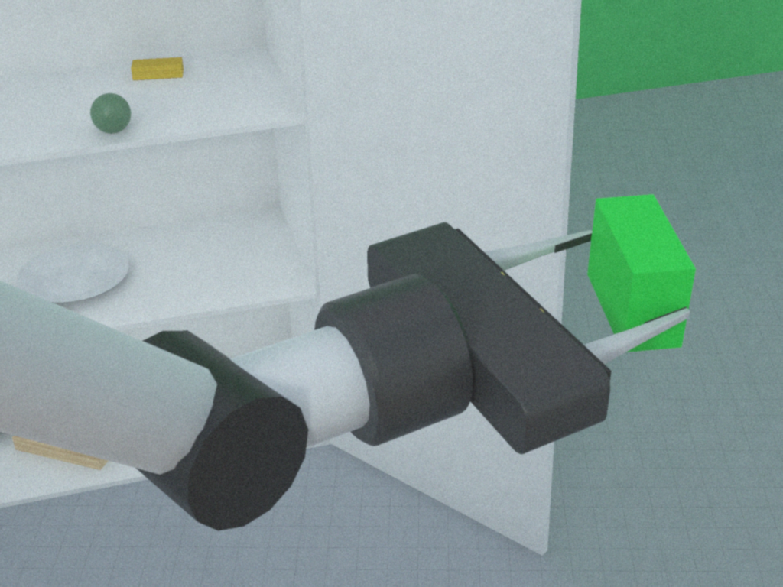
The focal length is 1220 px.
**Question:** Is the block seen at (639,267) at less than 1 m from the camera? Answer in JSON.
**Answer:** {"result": true}

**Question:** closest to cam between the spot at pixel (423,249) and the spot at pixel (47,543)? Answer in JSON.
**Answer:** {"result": "spot at pixel (423,249)"}

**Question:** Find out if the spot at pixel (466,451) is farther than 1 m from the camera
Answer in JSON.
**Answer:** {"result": true}

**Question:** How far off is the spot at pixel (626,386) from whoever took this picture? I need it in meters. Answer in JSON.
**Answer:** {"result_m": 2.20}

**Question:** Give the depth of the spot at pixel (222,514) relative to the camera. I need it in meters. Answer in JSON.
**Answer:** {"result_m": 0.51}

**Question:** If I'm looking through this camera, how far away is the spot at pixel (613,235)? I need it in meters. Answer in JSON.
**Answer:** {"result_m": 0.61}

